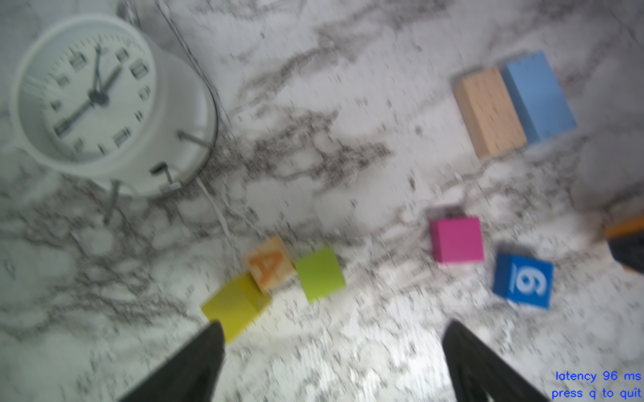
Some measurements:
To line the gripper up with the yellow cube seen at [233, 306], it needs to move 2.5 inches to the left.
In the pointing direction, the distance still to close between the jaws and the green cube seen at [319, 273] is 2.6 inches.
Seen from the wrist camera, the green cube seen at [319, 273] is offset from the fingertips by 0.3 inches to the left.
